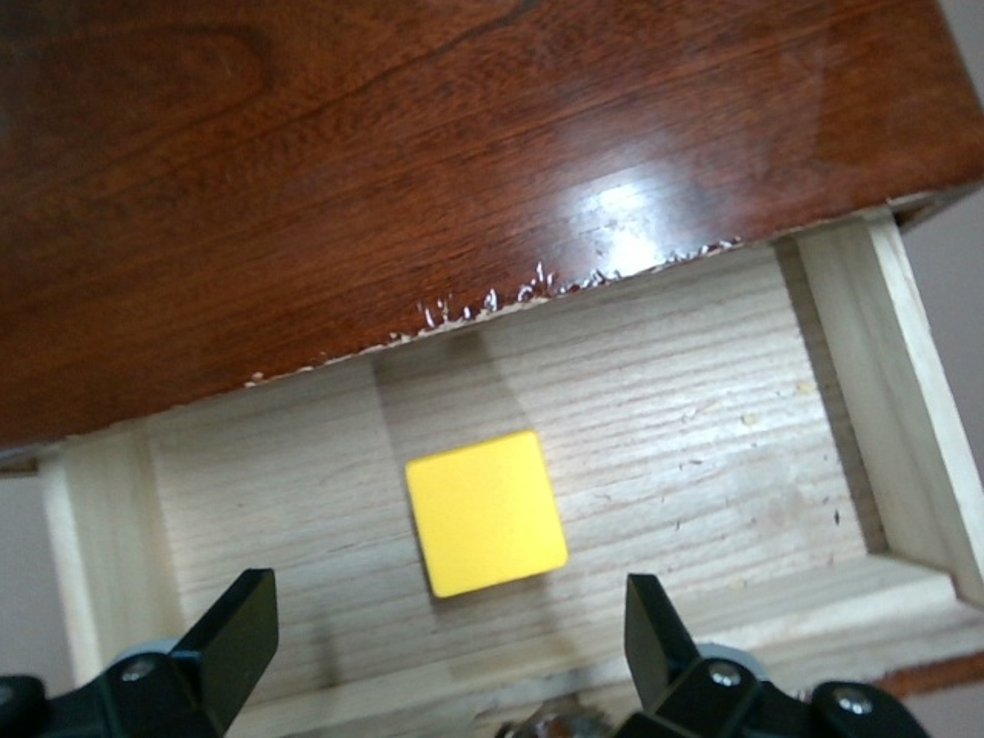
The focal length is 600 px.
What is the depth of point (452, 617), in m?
0.25
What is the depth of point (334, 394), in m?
0.27
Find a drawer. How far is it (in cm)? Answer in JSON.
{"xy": [743, 414], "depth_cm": 25.4}
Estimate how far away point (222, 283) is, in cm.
18.5
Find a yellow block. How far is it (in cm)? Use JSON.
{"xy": [483, 503], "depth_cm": 21.0}
